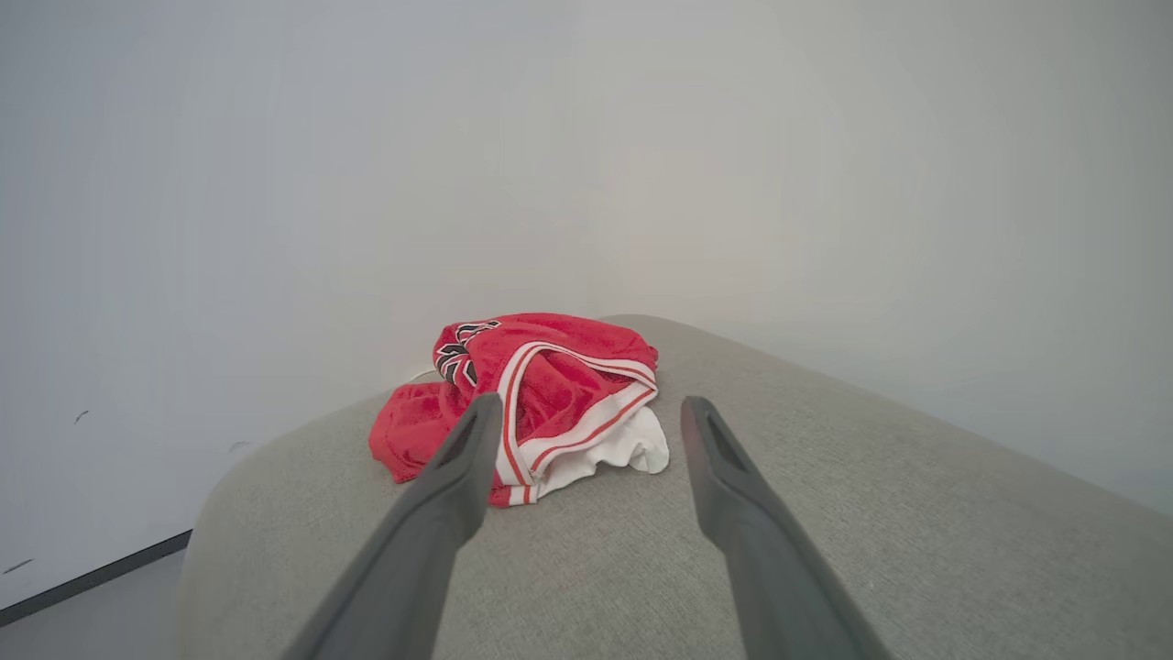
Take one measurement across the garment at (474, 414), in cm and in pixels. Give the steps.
Real size ≈ 22.2 cm
Opposite edges: (374, 426), (655, 394)
Size in the image = √((655 - 374)² + (426 - 394)²) = 283 px
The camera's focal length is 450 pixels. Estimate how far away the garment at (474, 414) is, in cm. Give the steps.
Distance from the camera = focal length · real size / size in the image = 450 · 22.2 / 283 = 35.3 cm
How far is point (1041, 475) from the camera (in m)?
0.267
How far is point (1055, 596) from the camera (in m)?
0.200
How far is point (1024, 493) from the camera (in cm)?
25.7
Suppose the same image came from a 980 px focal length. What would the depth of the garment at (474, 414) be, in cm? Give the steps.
Distance from the camera = focal length · real size / size in the image = 980 · 22.2 / 283 = 76.9 cm
